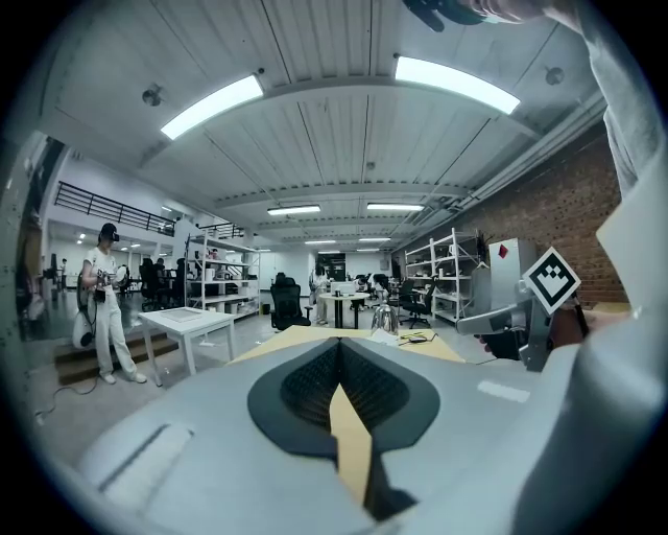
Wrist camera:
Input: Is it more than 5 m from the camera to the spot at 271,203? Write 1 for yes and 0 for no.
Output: 0
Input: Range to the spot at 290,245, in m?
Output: about 5.18 m
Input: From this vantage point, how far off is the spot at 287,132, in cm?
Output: about 157 cm
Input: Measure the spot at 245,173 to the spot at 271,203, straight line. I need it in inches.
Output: about 46 in
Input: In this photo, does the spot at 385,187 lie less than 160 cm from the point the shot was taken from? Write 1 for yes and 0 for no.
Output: 0
